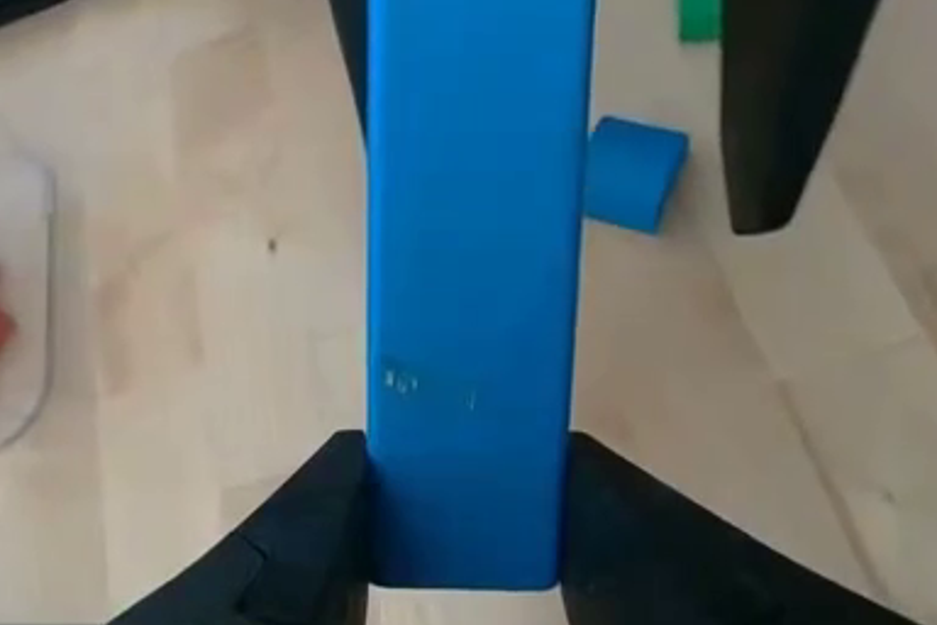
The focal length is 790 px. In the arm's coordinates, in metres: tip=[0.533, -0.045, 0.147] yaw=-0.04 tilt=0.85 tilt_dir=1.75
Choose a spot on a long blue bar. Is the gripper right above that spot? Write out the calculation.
Long blue bar: at (479, 242)
Where the gripper would land: (459, 483)
Offset right in the image ~ 0.008 m
Offset up in the image ~ 0.017 m
Image right, in the arm's axes = (cos(yaw), sin(yaw)) = (cos(-0.04), sin(-0.04)) = (0.999, -0.040)
Image up, in the arm's axes = (-sin(yaw), cos(yaw)) = (0.040, 0.999)
Move = offset right * image right + offset up * image up = 0.008 * (0.999, -0.040) + 0.017 * (0.040, 0.999) = (0.009, 0.017) m
Goal = tip + move = (0.533, -0.045) + (0.009, 0.017) = (0.542, -0.028) m
Length of the move = sqrt(0.009**2 + 0.017**2) = 0.019 m
Lined up (within 0.02 m)? 0.019 < 0.02, so yes
